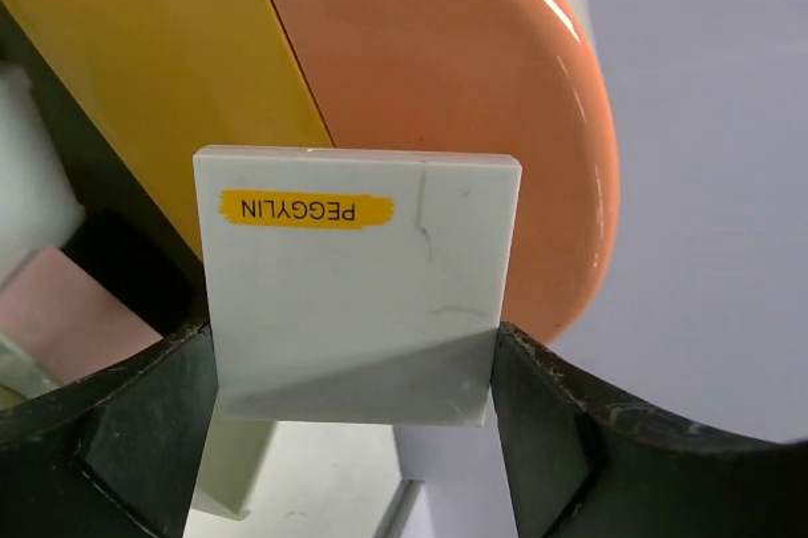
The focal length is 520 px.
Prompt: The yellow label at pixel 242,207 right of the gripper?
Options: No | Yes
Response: No

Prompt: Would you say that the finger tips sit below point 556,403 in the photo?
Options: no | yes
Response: no

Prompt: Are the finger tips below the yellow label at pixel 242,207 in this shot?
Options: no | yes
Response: yes

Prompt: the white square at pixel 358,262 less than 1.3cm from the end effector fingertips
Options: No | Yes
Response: No

